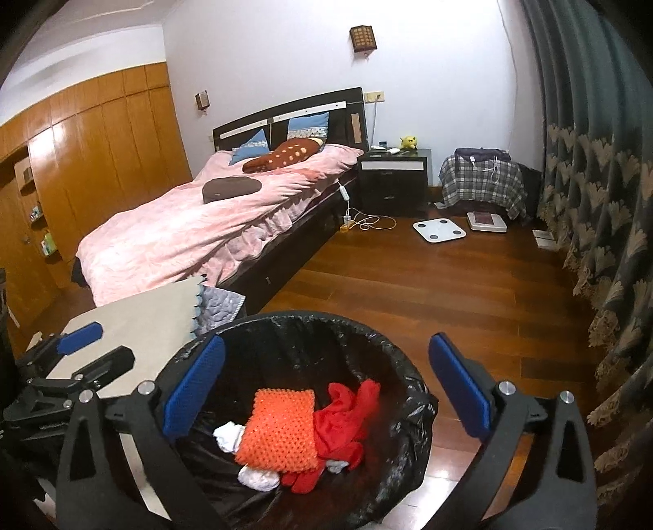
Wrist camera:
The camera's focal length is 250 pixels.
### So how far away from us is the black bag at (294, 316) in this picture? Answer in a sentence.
I'd estimate 14.4 inches.

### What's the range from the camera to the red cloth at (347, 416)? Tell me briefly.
Close to 11.5 inches.

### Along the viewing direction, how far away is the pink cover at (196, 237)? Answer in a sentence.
It's about 33.9 inches away.

